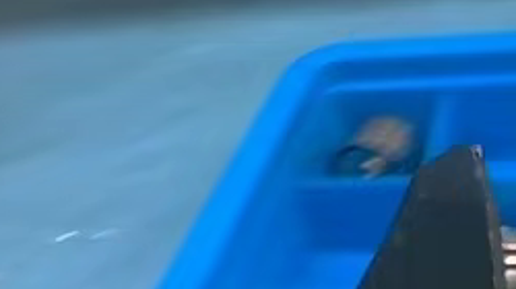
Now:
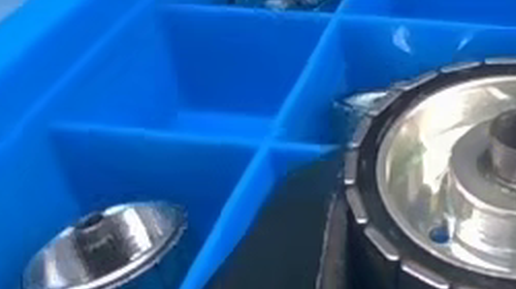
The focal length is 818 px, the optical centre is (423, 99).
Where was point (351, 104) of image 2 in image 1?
hidden
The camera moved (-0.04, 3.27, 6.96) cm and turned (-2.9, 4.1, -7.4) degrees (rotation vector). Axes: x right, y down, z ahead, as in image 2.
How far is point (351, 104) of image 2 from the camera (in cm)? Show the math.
Match in image 1: hidden, so can't triangulate
Depth by eye ~ 18.9 cm
